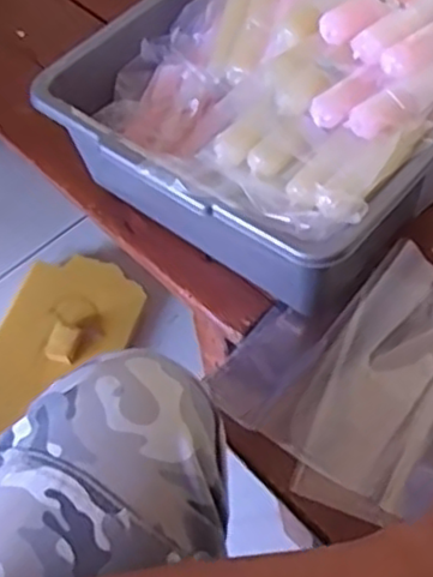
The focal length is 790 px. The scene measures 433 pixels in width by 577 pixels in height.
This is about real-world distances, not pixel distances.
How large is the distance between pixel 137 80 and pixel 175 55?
0.043 metres

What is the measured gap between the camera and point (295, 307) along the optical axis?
63.7cm

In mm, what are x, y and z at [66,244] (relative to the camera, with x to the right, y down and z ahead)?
(-206, -62, 1095)

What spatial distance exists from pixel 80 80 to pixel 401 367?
360 millimetres

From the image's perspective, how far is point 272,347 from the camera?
2.062 feet

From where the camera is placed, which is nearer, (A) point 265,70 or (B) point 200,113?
(A) point 265,70

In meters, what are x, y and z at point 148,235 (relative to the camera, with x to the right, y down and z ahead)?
(-0.061, -0.048, 0.714)

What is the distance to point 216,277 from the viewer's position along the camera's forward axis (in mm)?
672

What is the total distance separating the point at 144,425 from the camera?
0.474m

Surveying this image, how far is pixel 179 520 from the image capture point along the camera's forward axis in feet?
1.569

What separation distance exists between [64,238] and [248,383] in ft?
1.807

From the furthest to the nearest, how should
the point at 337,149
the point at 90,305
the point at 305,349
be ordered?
1. the point at 90,305
2. the point at 305,349
3. the point at 337,149

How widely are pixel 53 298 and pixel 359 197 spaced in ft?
1.879

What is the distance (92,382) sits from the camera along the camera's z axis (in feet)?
1.642

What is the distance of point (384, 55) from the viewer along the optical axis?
22.37 inches

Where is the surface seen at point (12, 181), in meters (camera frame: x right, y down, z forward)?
(-0.291, -0.153, 1.136)

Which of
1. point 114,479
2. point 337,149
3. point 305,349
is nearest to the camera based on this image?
point 114,479

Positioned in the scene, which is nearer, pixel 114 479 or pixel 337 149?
pixel 114 479

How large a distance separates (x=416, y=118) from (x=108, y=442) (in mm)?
303

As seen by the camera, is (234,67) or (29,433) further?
(234,67)

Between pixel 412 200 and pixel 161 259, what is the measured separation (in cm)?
22.3

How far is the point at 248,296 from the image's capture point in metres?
0.655

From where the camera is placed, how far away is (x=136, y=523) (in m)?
0.464
